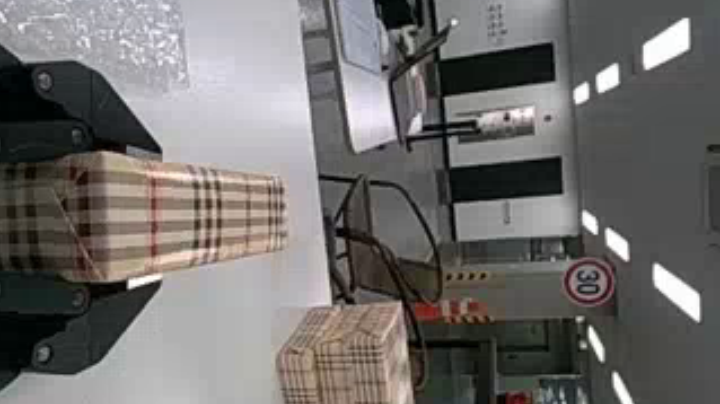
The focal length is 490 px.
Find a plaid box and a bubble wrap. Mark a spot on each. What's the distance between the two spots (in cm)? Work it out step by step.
Plaid box: pixel (91, 217), depth ≈ 11.5 cm
Bubble wrap: pixel (77, 3), depth ≈ 22.2 cm
Gap across the image ≈ 11.7 cm
Depth gap = 22.2 - 11.5 = 10.7 cm
Distance = √(gap across the image² + depth gap²) = √(11.7² + 10.7²) = 15.9 cm
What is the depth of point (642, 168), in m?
5.383
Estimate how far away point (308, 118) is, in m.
0.547
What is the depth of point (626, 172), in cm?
591.3
